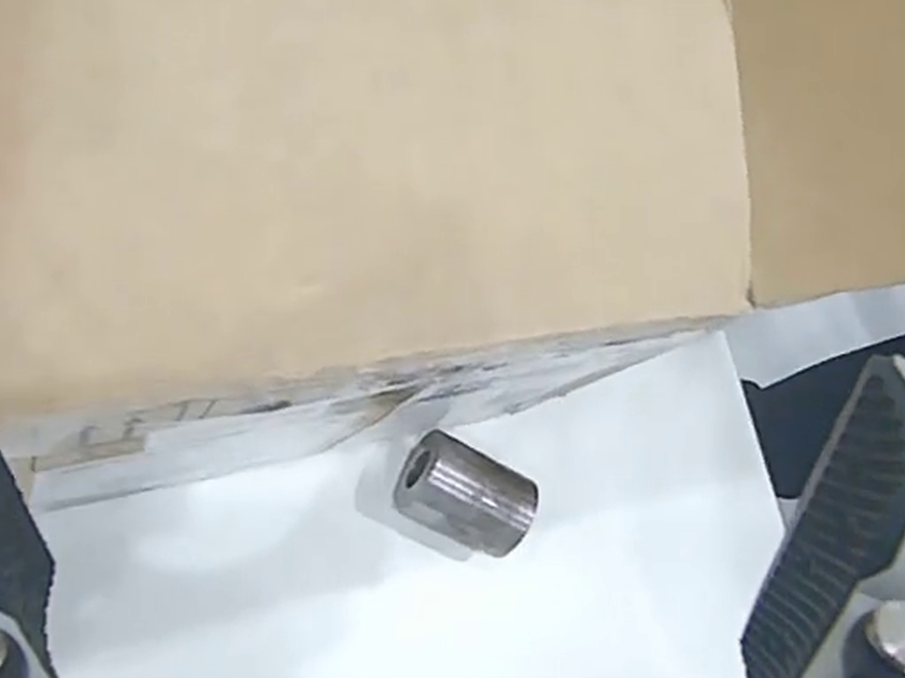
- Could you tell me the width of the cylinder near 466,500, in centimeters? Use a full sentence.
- The true width of the cylinder near 466,500 is 3.6 cm.
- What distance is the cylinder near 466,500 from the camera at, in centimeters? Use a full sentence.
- The camera is separated from the cylinder near 466,500 by 33.9 cm.
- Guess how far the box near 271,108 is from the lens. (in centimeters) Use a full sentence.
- The box near 271,108 appears at a camera distance of 18.9 cm.
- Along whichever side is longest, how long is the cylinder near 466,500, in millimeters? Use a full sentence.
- Along its longest axis, the cylinder near 466,500 measures 56 mm.
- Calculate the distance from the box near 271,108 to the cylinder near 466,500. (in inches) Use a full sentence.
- Going straight from the box near 271,108 to the cylinder near 466,500 covers 7.7 in.
